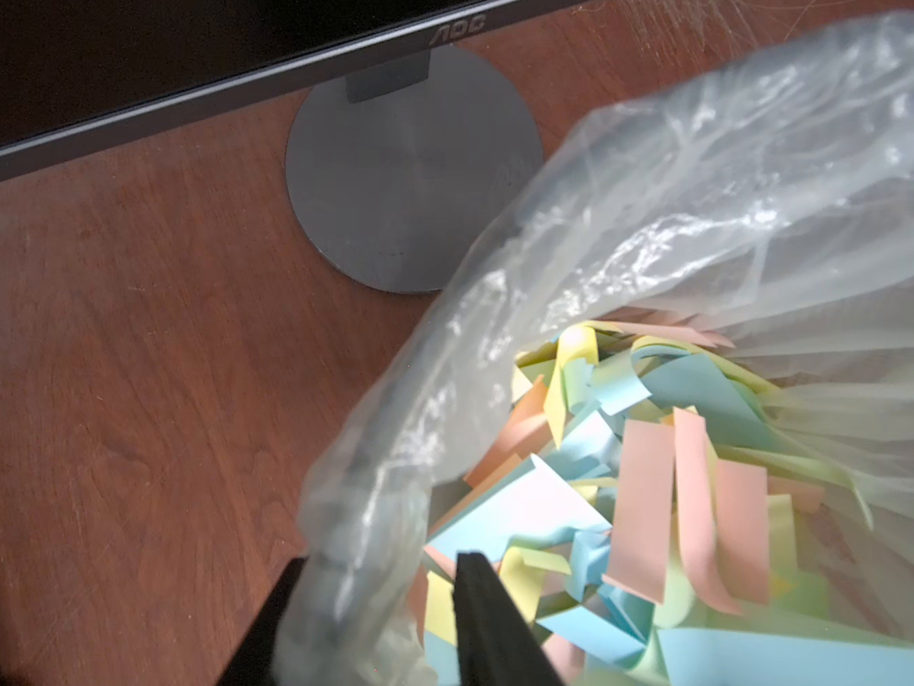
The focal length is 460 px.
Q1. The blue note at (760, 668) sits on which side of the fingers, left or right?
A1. Right.

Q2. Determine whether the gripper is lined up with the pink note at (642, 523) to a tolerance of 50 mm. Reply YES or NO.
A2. NO.

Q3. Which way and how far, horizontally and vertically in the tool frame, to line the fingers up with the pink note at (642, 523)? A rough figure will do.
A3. 9 cm to the right / 6 cm down.

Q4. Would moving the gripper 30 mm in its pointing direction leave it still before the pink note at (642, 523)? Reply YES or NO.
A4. YES.

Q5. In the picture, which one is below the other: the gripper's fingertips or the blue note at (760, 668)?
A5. The blue note at (760, 668).

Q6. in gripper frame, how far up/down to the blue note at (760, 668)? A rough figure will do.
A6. 9 cm down.

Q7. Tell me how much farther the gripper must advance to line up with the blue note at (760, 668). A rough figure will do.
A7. 3 cm.

